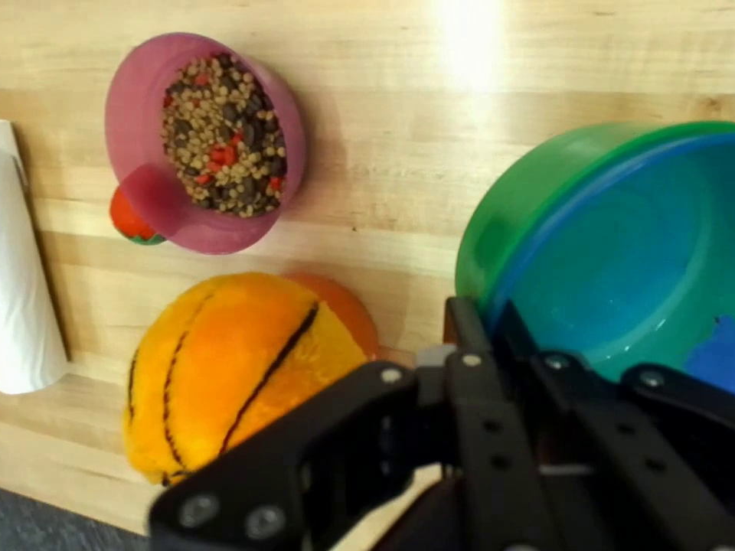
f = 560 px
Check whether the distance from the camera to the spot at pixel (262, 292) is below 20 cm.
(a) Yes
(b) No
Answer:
b
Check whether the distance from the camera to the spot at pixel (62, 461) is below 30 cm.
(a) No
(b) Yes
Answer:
a
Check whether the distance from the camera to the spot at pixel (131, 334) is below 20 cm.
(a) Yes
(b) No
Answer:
b
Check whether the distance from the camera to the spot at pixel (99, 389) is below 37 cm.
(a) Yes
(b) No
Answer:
b
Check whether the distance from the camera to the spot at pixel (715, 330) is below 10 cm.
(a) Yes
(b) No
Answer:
b
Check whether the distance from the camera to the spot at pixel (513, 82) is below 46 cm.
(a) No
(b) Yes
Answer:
b
